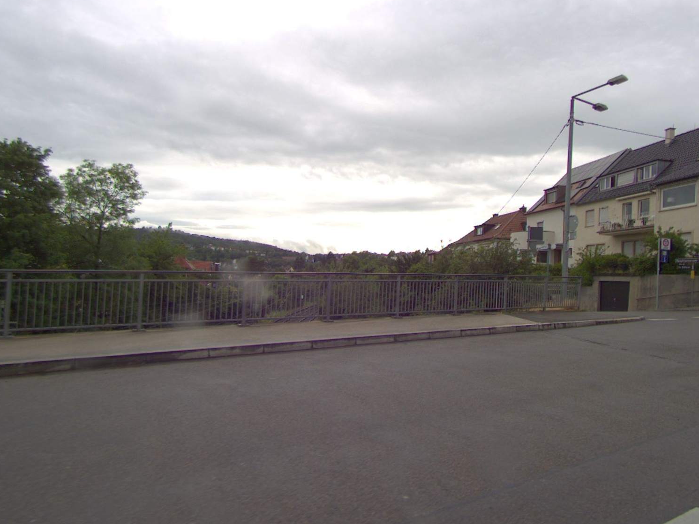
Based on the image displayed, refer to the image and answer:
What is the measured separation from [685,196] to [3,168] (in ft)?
134

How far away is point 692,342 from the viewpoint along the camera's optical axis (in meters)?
10.1

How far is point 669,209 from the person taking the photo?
3154 cm

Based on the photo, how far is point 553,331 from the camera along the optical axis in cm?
1180

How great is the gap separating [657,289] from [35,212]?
115ft

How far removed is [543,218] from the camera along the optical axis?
47.9 meters

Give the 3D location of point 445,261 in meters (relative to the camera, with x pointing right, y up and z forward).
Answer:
(4.64, 0.02, 22.82)

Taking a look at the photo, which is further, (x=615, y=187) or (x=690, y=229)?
(x=615, y=187)

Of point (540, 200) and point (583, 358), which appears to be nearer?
point (583, 358)

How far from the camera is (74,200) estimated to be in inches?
1134

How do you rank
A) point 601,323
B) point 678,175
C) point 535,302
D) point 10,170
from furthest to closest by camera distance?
1. point 678,175
2. point 10,170
3. point 535,302
4. point 601,323

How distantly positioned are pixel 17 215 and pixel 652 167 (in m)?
41.5

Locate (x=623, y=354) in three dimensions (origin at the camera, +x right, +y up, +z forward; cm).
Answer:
(490, -160, 858)

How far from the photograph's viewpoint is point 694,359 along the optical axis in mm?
8236

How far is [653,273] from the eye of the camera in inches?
1080

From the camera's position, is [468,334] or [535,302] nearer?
[468,334]

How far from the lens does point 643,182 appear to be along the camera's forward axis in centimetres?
3594

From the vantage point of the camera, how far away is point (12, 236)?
20704mm

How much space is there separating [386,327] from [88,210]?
28.0m

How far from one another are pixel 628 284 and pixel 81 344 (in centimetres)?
3048

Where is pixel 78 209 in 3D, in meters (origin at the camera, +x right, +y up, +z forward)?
(-18.54, 3.43, 30.50)

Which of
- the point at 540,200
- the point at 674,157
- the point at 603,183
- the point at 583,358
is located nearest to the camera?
the point at 583,358

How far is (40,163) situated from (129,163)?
9630mm
